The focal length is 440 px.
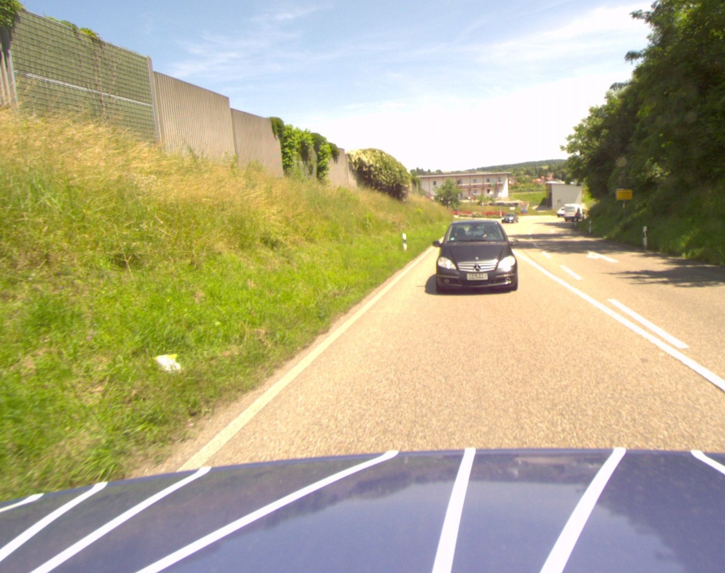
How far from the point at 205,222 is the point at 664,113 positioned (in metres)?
21.3

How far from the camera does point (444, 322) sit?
750 centimetres

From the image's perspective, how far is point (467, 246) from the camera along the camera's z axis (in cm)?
1025

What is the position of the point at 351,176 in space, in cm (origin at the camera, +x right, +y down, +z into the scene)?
(-64, -898, 3650)

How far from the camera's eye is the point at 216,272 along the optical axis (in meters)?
8.78

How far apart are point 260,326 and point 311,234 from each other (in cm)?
811

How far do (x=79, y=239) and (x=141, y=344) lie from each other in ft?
8.57

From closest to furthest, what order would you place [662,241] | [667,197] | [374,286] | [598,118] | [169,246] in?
[169,246] → [374,286] → [662,241] → [667,197] → [598,118]

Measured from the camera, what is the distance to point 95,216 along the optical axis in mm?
7596

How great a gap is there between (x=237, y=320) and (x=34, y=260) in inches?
89.1

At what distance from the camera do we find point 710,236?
13.4 metres

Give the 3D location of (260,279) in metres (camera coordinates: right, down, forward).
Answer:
(-1.87, -0.19, 9.54)

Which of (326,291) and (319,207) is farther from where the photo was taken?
(319,207)

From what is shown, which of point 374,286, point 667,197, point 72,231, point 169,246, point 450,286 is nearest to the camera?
point 72,231

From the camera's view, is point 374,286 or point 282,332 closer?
point 282,332

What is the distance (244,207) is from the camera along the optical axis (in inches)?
454

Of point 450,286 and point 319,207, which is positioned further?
point 319,207

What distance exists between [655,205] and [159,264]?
77.0ft

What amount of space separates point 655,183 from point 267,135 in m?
23.9

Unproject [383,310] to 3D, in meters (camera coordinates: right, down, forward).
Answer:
(0.49, 0.44, 8.80)

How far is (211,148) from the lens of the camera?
2047 centimetres

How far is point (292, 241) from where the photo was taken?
13.2 m

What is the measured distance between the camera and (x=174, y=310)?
667 centimetres
